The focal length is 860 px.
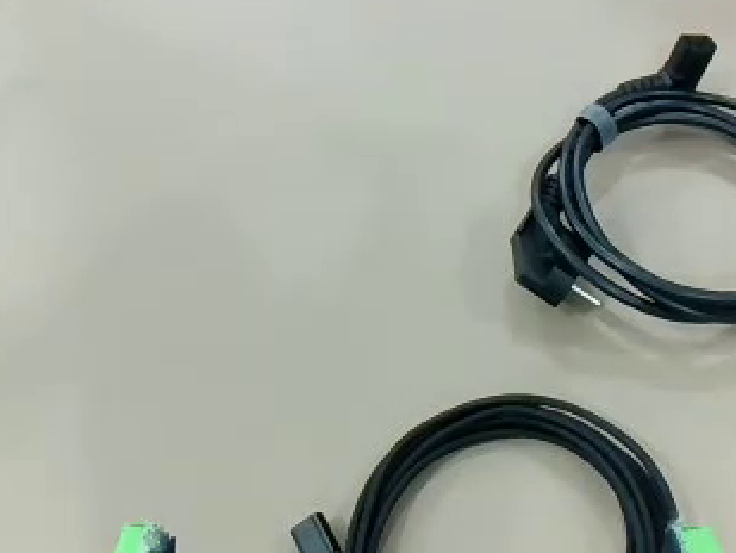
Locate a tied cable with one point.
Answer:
(513, 418)

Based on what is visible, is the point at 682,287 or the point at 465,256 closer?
the point at 682,287

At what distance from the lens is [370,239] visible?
0.468 meters

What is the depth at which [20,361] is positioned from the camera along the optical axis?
1.585 ft

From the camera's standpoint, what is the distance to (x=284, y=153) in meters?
0.511

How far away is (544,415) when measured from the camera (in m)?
0.382

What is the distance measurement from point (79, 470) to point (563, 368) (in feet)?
0.851

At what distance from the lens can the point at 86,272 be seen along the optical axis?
50.4 cm

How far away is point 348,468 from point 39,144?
1.086ft

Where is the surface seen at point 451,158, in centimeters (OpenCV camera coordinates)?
(4.7, -6.7, 48.2)

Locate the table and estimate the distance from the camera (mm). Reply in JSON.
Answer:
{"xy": [103, 163], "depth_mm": 544}

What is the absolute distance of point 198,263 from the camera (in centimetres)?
48.6

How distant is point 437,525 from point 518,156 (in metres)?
0.209

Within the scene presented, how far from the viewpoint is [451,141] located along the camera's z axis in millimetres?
489

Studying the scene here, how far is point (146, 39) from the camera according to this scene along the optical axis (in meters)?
0.596

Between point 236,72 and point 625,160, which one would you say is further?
point 236,72

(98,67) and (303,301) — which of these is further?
(98,67)

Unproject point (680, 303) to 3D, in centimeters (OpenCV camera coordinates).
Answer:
(14.3, 1.2, 37.8)

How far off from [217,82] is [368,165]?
0.134 m
